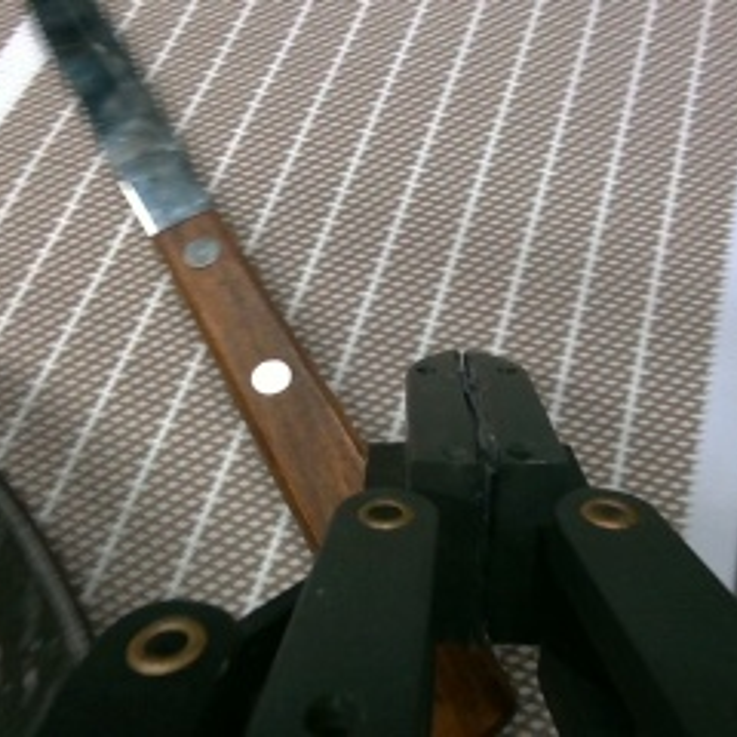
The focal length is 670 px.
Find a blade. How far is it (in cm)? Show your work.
Location: (164, 191)
Opposite edges: (92, 119), (147, 90)
Apparent size = √((147 - 92)² + (119 - 90)²) = 62 px
Physical size ≈ 1.3 cm
Depth = focal length · physical size / apparent size = 670 · 1.3 / 62 = 14.0 cm
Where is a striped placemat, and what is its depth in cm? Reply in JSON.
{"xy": [489, 164], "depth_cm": 13.9}
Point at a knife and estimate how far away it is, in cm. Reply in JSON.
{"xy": [308, 440], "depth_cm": 9.3}
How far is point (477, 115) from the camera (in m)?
0.144
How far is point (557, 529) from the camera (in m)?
0.069
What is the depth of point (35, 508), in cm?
11.1
